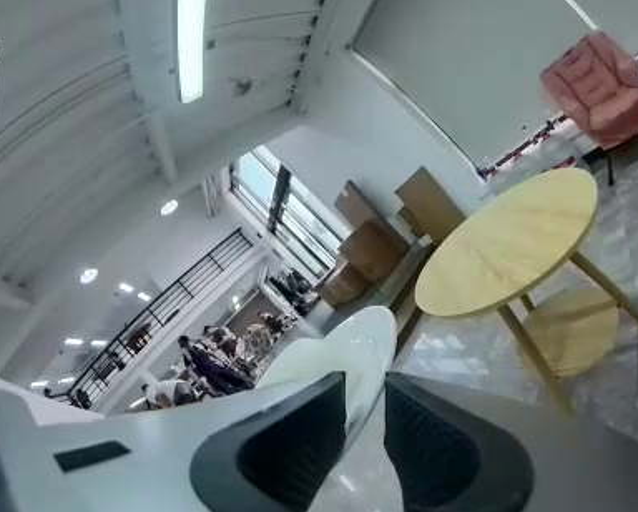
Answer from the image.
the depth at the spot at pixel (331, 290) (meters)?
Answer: About 3.746 m
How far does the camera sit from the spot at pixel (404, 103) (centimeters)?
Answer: About 221.4 cm
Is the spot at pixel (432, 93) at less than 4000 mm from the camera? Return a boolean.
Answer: True
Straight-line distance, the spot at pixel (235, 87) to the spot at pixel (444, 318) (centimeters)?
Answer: About 218.8 cm
